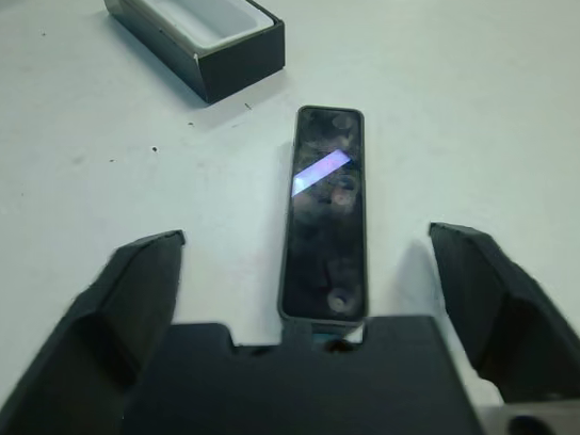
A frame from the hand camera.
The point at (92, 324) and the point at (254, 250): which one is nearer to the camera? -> The point at (92, 324)
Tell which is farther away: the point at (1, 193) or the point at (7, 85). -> The point at (7, 85)
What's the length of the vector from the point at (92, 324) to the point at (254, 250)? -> Approximately 5.8 cm
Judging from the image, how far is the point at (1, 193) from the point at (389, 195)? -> Approximately 15.6 cm
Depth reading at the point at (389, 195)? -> Approximately 13.2 cm
